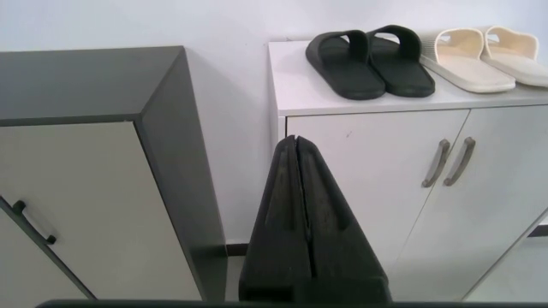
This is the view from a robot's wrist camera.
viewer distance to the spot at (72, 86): 36.9 centimeters
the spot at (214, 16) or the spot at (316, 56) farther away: the spot at (214, 16)
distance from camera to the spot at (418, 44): 37.5 centimeters
